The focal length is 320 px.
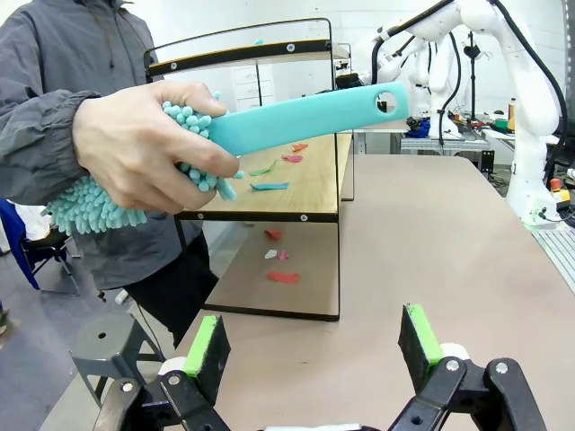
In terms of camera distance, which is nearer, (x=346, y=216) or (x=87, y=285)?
(x=346, y=216)

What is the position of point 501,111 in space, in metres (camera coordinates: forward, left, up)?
(2.870, -2.247, 1.268)

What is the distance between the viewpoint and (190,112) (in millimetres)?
203

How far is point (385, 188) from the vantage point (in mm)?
823

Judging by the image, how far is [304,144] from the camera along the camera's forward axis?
0.62m

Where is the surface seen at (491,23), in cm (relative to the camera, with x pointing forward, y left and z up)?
(63.6, -53.3, 55.4)

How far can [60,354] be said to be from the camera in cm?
140.0

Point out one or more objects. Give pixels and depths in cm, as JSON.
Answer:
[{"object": "shelf", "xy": [310, 192], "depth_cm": 40.4}, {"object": "duster", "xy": [296, 121], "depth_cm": 20.7}]

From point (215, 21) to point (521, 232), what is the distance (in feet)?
9.90

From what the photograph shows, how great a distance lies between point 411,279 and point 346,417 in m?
0.26

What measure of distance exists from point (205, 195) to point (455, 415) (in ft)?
1.06

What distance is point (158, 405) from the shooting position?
0.282ft

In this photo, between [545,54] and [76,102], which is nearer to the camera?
[76,102]

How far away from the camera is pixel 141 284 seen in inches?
23.54

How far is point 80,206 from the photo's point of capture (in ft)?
0.75

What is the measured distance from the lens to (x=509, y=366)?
0.08m

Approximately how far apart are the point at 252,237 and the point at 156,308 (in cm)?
26.3

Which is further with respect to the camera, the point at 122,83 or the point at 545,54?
the point at 545,54
